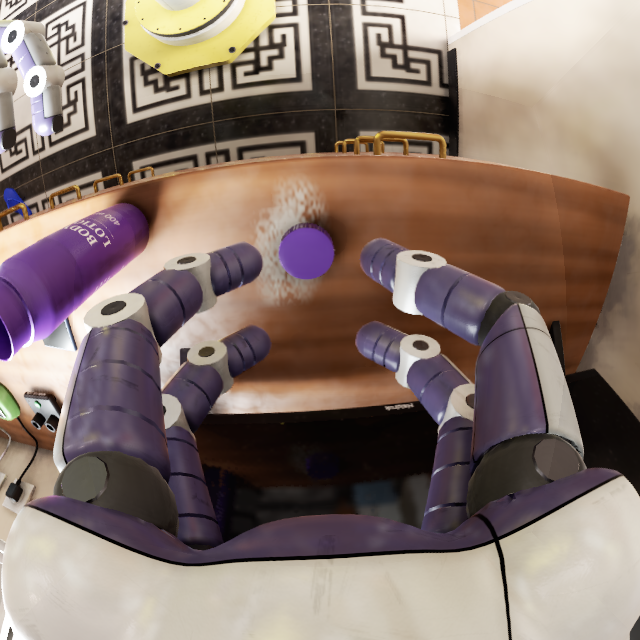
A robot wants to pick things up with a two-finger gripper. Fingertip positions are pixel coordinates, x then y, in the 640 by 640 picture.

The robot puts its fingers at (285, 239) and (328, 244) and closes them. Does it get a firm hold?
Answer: No

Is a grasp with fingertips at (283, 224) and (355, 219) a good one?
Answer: No

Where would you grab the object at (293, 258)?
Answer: [[269, 249], [343, 248]]

